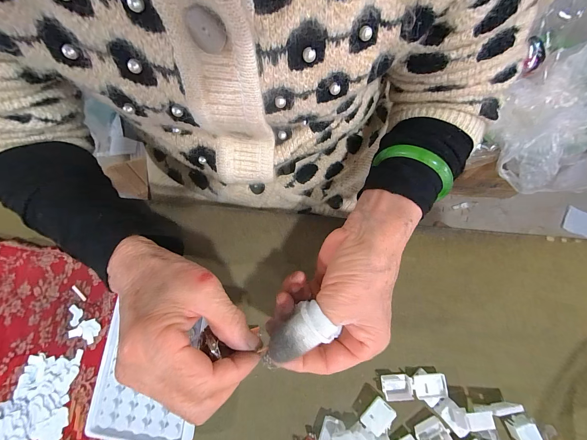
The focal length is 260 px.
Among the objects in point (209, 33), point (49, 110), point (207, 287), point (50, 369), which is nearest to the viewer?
point (209, 33)

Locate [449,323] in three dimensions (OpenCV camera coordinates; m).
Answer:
(0.152, 0.100, 0.255)

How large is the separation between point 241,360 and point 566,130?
32.45 inches

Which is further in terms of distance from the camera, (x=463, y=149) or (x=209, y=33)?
(x=463, y=149)

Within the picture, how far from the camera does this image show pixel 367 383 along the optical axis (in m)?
0.250

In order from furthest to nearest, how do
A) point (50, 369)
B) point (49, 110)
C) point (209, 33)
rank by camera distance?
1. point (50, 369)
2. point (49, 110)
3. point (209, 33)

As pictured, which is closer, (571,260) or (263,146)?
(263,146)

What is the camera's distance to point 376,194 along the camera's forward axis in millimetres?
226

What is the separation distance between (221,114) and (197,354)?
152 mm

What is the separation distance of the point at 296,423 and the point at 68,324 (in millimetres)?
253

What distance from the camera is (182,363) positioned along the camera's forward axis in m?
0.143

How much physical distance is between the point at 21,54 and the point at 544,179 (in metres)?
0.920

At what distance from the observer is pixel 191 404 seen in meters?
0.152

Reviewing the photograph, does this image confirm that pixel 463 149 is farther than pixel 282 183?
No

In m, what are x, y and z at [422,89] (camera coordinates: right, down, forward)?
(0.121, -0.122, 0.244)

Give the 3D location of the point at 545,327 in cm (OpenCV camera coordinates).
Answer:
(23.9, 10.2, 24.9)

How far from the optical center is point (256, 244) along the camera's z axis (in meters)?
0.289

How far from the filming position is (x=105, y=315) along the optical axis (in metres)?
0.273

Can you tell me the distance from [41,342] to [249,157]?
0.953ft

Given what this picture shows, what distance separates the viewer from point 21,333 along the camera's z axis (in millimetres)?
273

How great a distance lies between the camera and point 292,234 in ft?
0.955

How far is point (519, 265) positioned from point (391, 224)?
175 mm

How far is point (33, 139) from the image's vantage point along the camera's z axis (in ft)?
0.771
